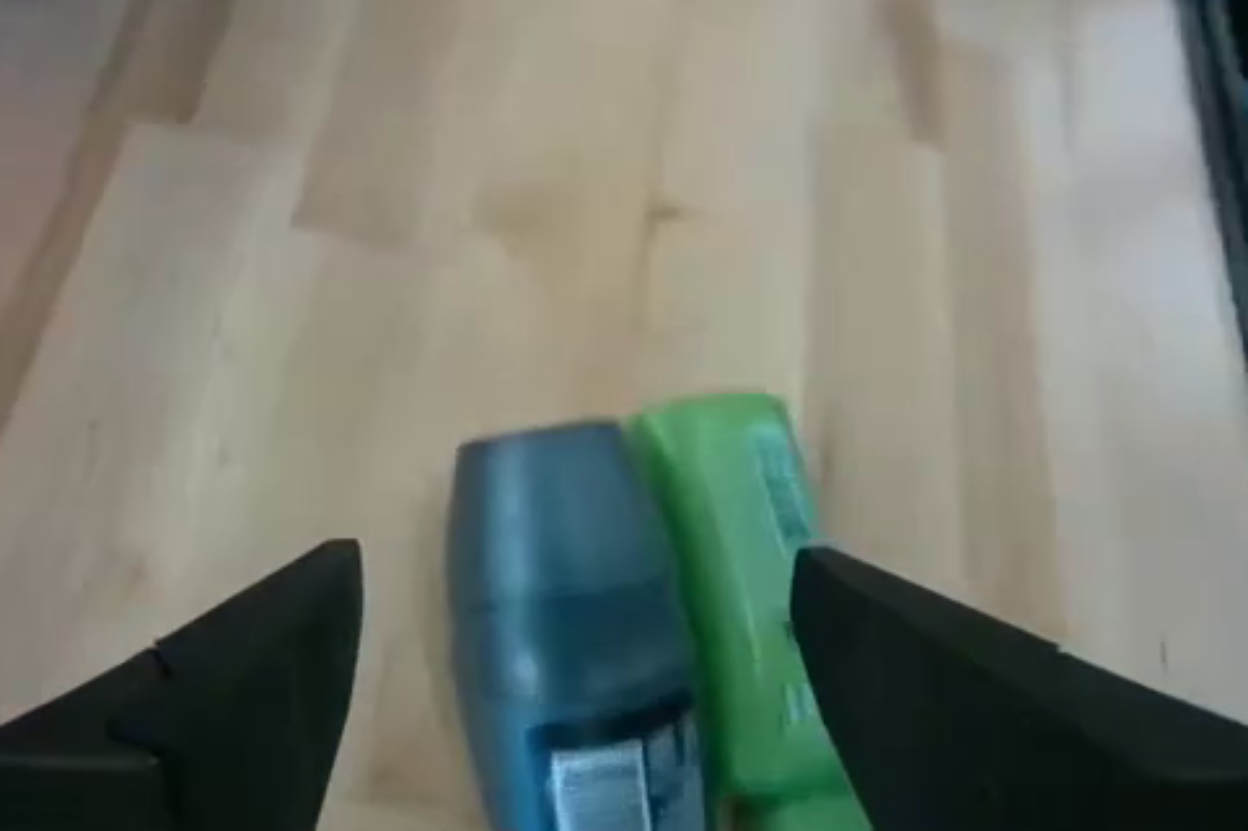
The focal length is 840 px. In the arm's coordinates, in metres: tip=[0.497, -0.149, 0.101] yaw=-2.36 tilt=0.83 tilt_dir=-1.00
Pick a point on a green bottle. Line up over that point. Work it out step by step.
Green bottle: at (744, 620)
Spot straight below the gripper: (454, 696)
Error right in the picture ≈ 0.055 m
Error up in the picture ≈ 0.012 m
Picture right, in the arm's axes = (cos(yaw), sin(yaw)) = (cos(-2.36), sin(-2.36)) = (-0.710, -0.704)
Picture up, in the arm's axes = (-sin(yaw), cos(yaw)) = (0.704, -0.710)
Move = error right × picture right + error up × picture up = 0.055 × (-0.710, -0.704) + 0.012 × (0.704, -0.710) = (-0.031, -0.047) m
Goal = tip + move = (0.497, -0.149) + (-0.031, -0.047) = (0.466, -0.196) m
Length of the move = √((-0.031)² + (-0.047)²) = 0.056 m
Lined up to begin with (within 0.02 m)? 0.056 ≥ 0.02, so no
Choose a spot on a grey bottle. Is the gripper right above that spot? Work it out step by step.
Grey bottle: at (563, 645)
Spot straight below the gripper: (454, 696)
Error right in the picture ≈ 0.013 m
Error up in the picture ≈ 0.003 m
Picture right, in the arm's axes = (cos(yaw), sin(yaw)) = (cos(-2.36), sin(-2.36)) = (-0.710, -0.704)
Picture up, in the arm's axes = (-sin(yaw), cos(yaw)) = (0.704, -0.710)
Move = error right × picture right + error up × picture up = 0.013 × (-0.710, -0.704) + 0.003 × (0.704, -0.710) = (-0.007, -0.011) m
Goal = tip + move = (0.497, -0.149) + (-0.007, -0.011) = (0.490, -0.160) m
Length of the move = √((-0.007)² + (-0.011)²) = 0.013 m
Lined up (within 0.02 m)? 0.013 < 0.02, so yes
